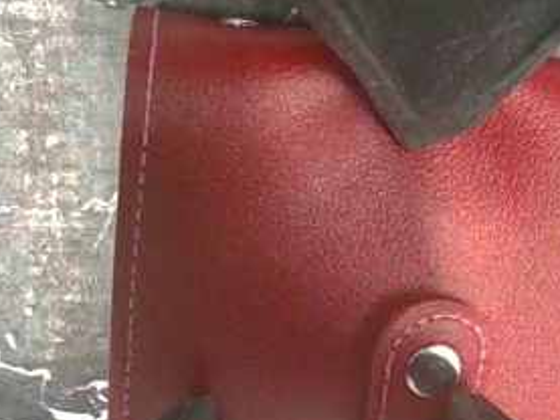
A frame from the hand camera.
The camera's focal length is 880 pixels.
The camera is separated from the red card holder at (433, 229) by 13.8 centimeters.
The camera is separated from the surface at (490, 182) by 13.7 centimeters.
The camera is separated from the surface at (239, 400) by 14.4 centimeters.
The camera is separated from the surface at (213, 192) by 13.6 centimeters.
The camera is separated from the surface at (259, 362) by 14.2 centimeters.
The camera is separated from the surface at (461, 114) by 12.8 centimeters.
